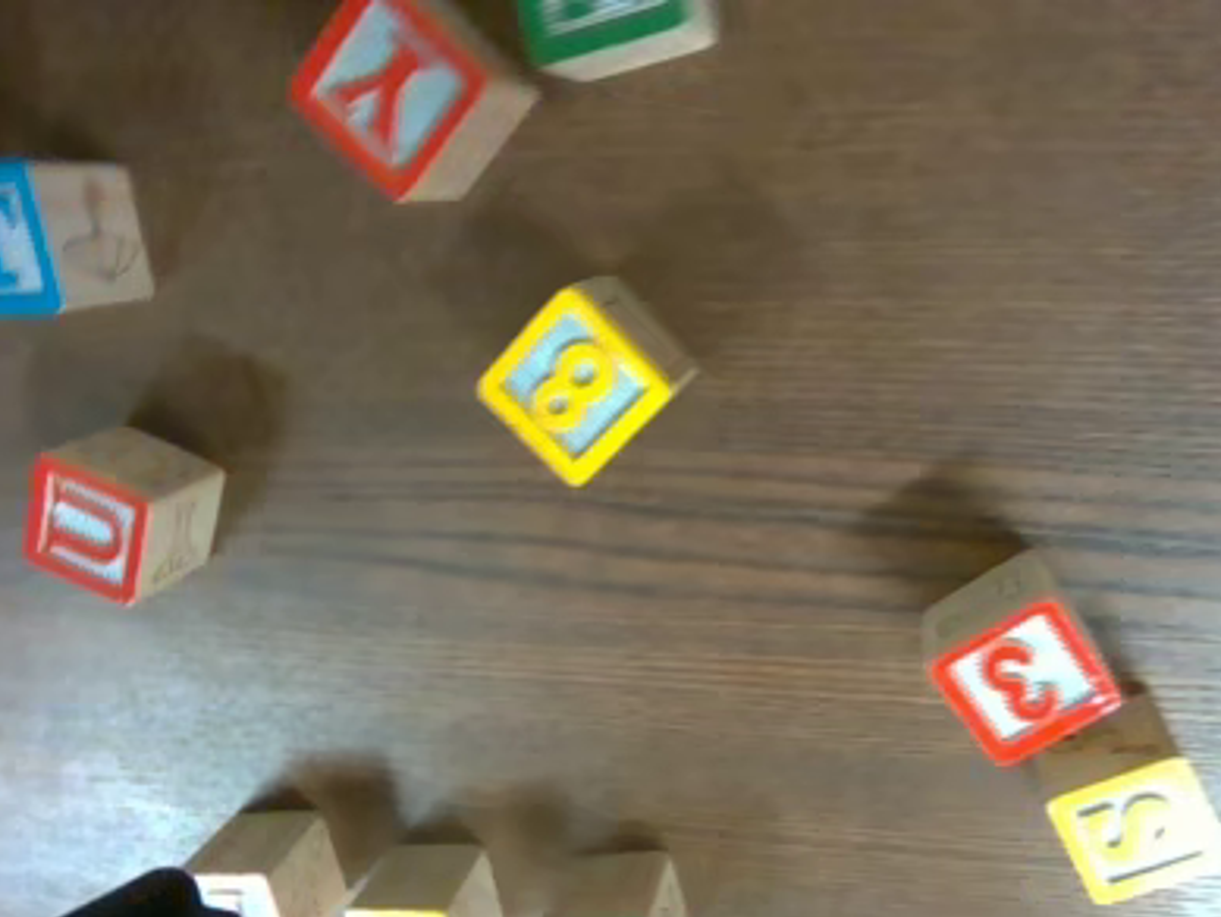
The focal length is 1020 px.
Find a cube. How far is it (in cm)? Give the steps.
Location: (597, 365)
Endpoints: (532, 321), (638, 428)
Size in the image = √((638 - 532)² + (428 - 321)²) = 151 px
True size ≈ 3.0 cm
Distance = focal length × true size / size in the image = 1020 × 3.0 / 151 = 20.3 cm
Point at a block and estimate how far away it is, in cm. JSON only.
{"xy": [409, 92], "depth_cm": 19.3}
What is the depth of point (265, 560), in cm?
27.0
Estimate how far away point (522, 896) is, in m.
0.294
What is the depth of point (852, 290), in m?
0.221
